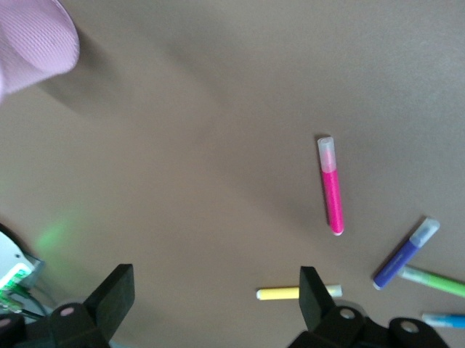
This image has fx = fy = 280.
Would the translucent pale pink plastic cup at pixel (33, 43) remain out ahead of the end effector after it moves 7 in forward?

no

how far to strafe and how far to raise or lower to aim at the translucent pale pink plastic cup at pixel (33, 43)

left by 6.2 in, up by 6.6 in

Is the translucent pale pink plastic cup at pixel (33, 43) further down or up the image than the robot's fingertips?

up

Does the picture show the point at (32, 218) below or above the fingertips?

above

